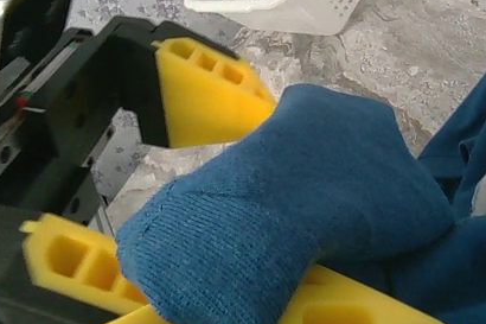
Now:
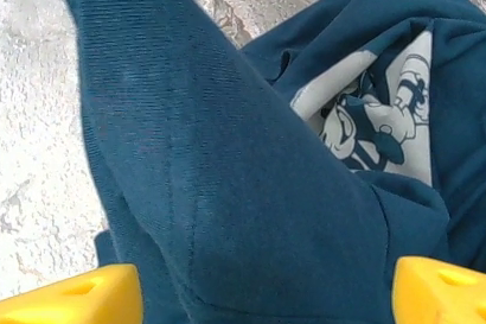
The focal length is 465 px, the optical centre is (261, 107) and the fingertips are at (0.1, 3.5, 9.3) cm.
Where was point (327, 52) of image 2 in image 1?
out of view
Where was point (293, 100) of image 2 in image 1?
[473, 197]
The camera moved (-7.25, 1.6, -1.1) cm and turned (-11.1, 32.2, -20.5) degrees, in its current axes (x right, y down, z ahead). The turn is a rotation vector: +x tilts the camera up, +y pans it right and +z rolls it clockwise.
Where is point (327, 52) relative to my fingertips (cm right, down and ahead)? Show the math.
Match in image 1: out of view, so can't triangulate
Estimated depth ≈ 33.1 cm
Right of the camera = (x − centre x) × depth / focal length = (327 − 261) × 33.1 / 465 = 4.7 cm
Down from the camera = (y − centre y) × depth / focal length = (52 − 107) × 33.1 / 465 = -3.9 cm
From the fingertips = (right, down, depth) − fingertips = (4.7, -3.9, 33.1) − (0.1, 3.5, 9.3) = (4.6, -7.4, 23.8) cm
Between the fingers? no
